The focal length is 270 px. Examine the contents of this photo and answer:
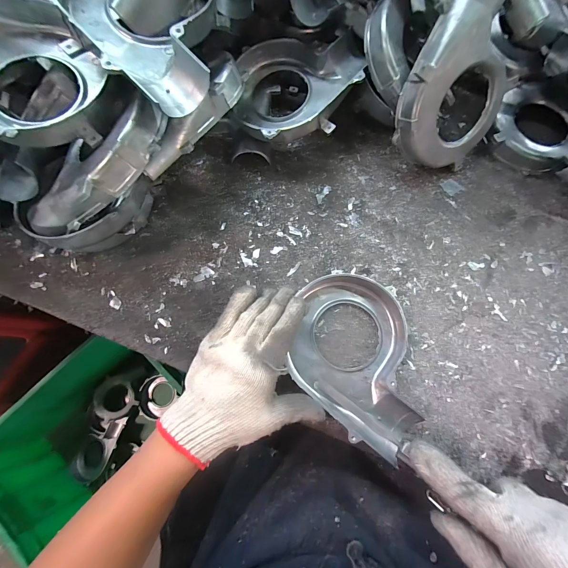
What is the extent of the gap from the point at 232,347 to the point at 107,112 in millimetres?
274

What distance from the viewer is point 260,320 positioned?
0.997 feet

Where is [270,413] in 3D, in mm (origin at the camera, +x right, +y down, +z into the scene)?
(-13, 132, 280)

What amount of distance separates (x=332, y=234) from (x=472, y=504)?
30.8 cm

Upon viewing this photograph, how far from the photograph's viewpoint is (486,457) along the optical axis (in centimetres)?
30.9

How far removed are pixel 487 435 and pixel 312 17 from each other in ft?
1.83

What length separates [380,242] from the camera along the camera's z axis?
0.38 meters

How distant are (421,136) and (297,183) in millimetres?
170

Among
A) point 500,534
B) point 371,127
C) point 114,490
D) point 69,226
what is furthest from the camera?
point 371,127

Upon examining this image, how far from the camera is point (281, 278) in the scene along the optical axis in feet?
1.19

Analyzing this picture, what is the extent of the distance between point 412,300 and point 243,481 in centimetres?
33.1

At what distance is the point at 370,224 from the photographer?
0.39 m

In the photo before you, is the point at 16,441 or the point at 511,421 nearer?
the point at 511,421

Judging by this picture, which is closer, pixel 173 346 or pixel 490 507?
pixel 490 507

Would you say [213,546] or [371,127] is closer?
[213,546]

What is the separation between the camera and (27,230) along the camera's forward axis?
31.3cm

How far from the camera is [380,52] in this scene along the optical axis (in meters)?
0.33

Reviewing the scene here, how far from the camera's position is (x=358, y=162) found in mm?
417

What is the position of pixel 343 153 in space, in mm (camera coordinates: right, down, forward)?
(91, -200, 420)

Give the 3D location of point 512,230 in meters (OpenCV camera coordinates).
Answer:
(0.326, -0.076, 0.390)

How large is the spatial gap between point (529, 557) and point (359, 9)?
56.4cm

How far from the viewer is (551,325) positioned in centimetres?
35.4

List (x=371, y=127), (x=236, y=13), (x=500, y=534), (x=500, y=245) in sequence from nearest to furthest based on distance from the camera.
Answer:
(x=500, y=534) < (x=236, y=13) < (x=500, y=245) < (x=371, y=127)
